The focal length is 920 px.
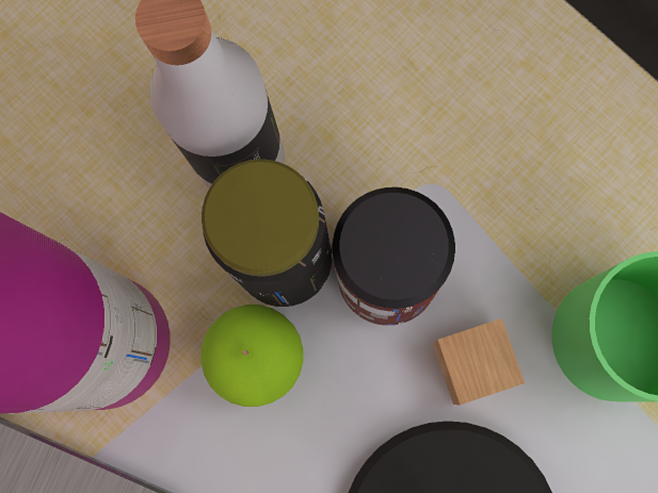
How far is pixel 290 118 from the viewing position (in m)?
0.627

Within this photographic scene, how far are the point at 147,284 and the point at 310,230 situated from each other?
0.190m

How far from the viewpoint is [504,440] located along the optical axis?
57.1 centimetres

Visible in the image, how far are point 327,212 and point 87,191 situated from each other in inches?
6.37

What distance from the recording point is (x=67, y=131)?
0.631 m

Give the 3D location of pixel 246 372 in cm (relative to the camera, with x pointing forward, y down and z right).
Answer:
(54.3, 7.4, -4.8)

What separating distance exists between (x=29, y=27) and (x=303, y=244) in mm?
308

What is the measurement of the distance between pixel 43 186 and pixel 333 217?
196 millimetres

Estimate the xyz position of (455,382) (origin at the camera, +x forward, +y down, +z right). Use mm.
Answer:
(552, 83, 77)

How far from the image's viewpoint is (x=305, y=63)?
0.633m

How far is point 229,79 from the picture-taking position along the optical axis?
453mm

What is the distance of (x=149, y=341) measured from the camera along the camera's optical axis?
547mm

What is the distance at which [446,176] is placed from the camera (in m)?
0.616

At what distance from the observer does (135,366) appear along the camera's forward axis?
531 mm

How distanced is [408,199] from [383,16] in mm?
200

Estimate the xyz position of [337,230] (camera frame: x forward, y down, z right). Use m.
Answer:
(0.491, -0.009, 0.005)

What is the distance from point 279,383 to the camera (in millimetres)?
551
